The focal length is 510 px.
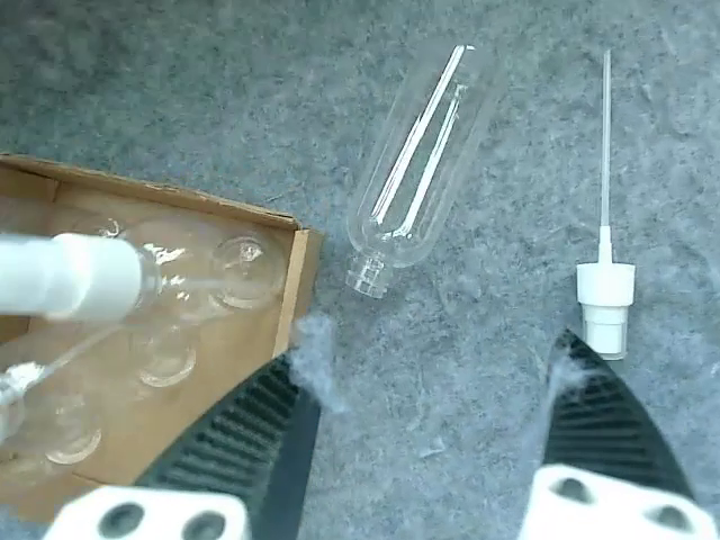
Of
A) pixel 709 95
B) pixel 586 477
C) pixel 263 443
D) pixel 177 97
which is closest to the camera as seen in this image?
pixel 586 477

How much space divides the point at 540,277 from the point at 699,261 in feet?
0.220

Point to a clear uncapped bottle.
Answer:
[419,158]

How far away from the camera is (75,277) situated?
12.7 centimetres

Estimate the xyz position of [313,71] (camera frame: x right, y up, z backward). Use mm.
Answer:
(-22, 96, -248)

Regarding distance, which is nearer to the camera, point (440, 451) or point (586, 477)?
point (586, 477)

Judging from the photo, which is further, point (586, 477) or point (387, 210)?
point (387, 210)

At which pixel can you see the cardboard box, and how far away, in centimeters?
(295, 282), 20.8 centimeters

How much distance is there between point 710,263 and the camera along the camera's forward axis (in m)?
0.223

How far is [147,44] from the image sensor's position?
261mm

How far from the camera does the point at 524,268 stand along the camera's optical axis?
0.234 meters

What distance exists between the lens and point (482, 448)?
239 mm

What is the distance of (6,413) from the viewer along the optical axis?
0.252 m

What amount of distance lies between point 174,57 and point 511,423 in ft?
0.800

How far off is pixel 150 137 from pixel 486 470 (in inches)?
9.20

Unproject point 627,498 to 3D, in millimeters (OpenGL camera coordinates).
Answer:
(36, -31, -69)

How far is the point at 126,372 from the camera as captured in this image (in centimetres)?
26.3

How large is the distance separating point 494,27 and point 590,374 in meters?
0.192

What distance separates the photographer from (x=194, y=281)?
256mm
